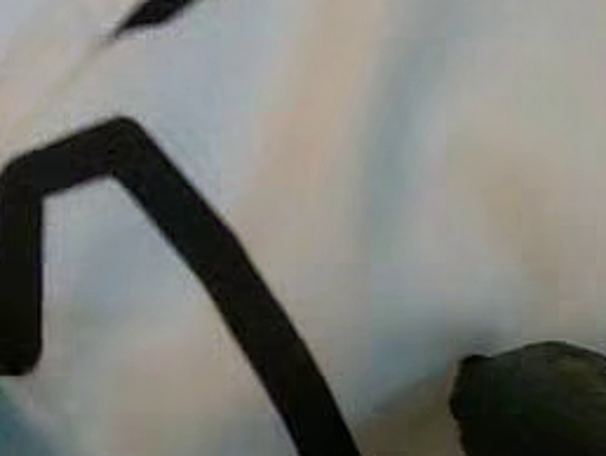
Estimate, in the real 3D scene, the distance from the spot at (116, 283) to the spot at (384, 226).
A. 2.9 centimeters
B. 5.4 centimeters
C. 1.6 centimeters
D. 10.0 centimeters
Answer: A.
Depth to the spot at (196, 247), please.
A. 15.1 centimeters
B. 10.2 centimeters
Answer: B.
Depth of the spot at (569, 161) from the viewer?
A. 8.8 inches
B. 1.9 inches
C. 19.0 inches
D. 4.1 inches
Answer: D.
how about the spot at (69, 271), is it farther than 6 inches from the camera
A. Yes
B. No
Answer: B.
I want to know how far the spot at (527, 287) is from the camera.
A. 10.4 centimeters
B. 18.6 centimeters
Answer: A.
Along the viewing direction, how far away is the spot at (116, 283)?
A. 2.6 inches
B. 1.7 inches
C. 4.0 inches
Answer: C.
